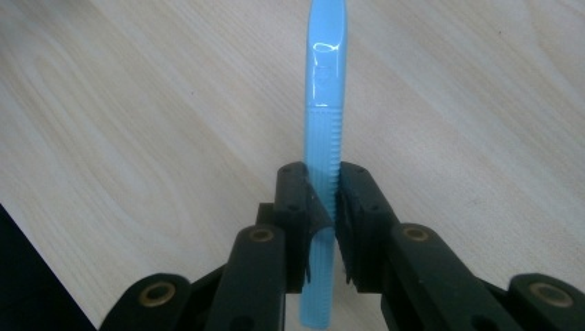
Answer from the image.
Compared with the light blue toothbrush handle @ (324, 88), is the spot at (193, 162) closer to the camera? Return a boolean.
false

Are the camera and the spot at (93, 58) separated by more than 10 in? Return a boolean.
false

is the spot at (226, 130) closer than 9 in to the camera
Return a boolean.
true

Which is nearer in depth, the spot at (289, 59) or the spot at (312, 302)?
Pretty sure it's the spot at (312, 302).

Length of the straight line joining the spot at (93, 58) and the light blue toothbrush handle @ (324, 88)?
5.8 in

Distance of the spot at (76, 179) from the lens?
It's about 6.2 in away.

